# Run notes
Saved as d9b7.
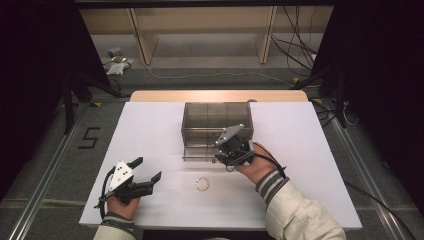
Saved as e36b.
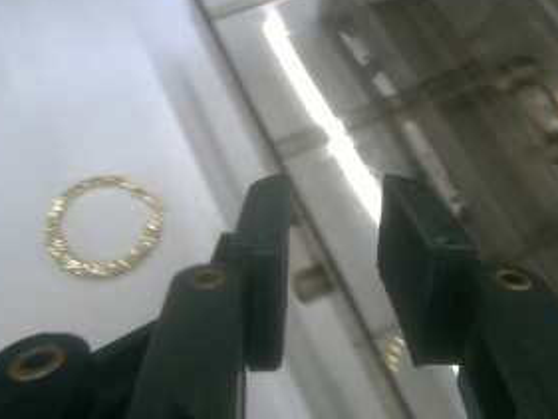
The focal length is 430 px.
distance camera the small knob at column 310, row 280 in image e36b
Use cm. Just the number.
13.7
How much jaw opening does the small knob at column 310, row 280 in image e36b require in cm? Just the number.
1.1
